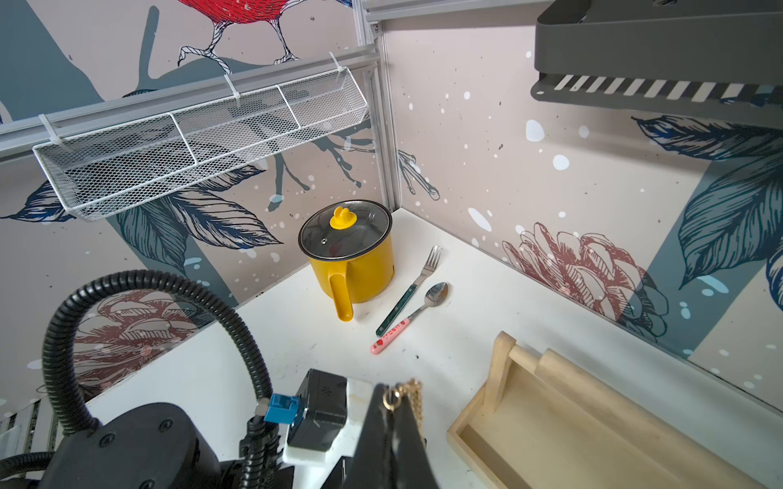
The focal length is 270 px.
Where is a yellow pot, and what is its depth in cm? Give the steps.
Position in the image: (343, 236)
Edges: (315, 275), (390, 237)
Size in pixels = √((390 − 315)² + (275 − 237)²) = 84 px
True size ≈ 14.4 cm
Distance = focal length × true size ÷ size in pixels = 270 × 14.4 ÷ 84 = 46.3 cm
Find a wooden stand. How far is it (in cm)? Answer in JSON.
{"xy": [547, 428], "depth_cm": 34.3}
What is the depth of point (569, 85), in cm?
25.7
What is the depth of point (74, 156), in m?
0.35
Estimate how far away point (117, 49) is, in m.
0.37
